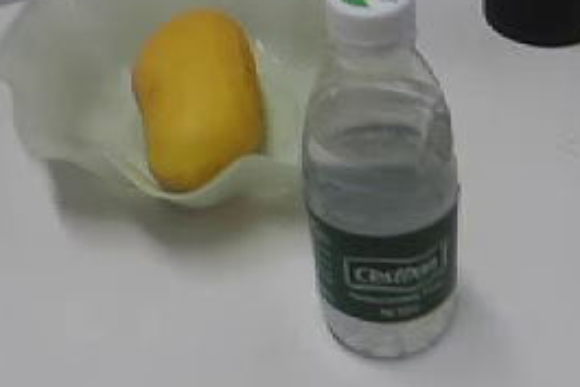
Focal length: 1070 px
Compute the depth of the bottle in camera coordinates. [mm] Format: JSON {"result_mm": 387}
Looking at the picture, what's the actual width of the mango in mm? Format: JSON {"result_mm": 59}
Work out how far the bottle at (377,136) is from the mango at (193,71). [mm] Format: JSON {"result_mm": 173}
